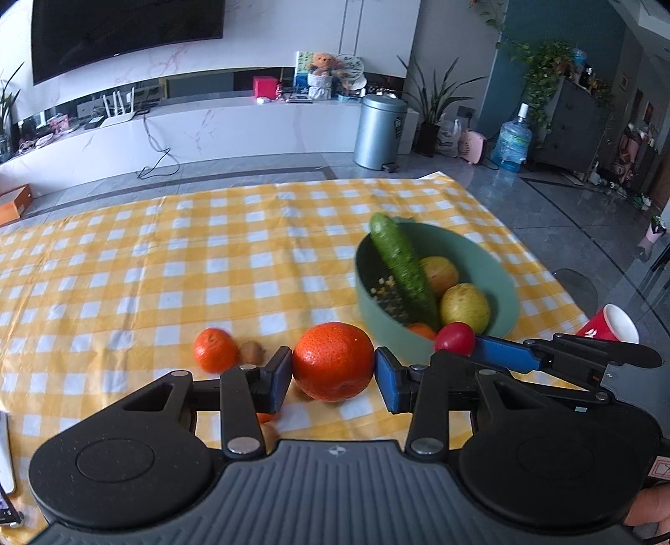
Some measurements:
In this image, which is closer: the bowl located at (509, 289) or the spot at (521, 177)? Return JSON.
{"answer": "bowl located at (509, 289)"}
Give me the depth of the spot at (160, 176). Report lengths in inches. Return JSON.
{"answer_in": 54.2}
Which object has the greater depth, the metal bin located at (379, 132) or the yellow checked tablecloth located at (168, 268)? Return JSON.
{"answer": "metal bin"}
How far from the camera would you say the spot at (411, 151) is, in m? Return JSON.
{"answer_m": 1.984}
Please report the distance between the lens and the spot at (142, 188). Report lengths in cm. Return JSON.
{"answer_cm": 128.5}
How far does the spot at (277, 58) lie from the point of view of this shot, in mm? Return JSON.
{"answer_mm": 1464}
